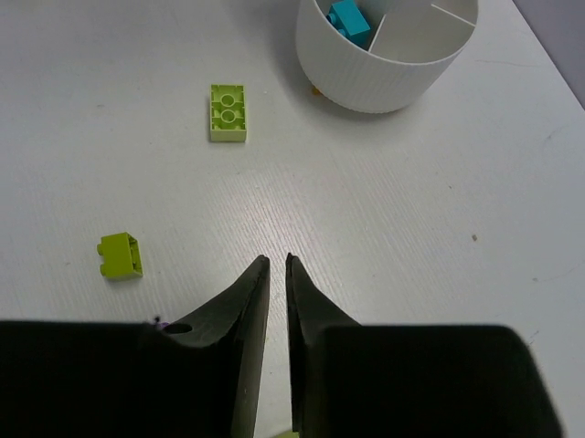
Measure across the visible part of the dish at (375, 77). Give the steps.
True span ≈ 13.6 cm
Opposite edges: (298, 57), (456, 57)
Span in pixels = 456 − 298 = 158 px
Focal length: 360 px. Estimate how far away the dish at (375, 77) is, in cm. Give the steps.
Distance from the camera = focal length × true span ÷ span in pixels = 360 × 13.6 ÷ 158 = 31.0 cm
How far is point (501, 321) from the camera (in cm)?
33.4
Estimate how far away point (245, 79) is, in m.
0.354
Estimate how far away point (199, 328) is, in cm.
7.8
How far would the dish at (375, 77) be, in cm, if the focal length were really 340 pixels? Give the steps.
Distance from the camera = focal length × true span ÷ span in pixels = 340 × 13.6 ÷ 158 = 29.3 cm
